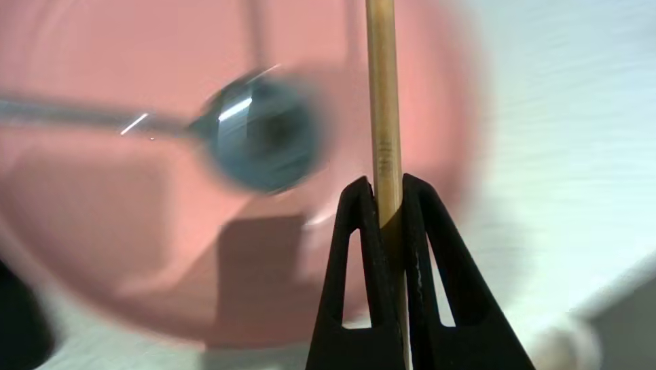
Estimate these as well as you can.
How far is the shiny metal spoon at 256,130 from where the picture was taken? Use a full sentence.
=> The depth of the shiny metal spoon at 256,130 is 189mm.
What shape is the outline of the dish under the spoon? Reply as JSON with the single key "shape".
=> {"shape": "round"}
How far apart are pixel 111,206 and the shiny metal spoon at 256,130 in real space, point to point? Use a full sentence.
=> The real-world distance between pixel 111,206 and the shiny metal spoon at 256,130 is approximately 63mm.
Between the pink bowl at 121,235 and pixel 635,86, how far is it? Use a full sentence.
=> distance from pixel 635,86 to the pink bowl at 121,235 is roughly 265mm
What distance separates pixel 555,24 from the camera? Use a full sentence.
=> The camera sees pixel 555,24 at a depth of 232mm.
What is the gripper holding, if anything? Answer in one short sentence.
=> The gripper is holding a thin wooden stick.
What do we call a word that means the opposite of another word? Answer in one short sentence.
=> It is called an antonym.
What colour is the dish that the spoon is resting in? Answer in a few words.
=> Pink
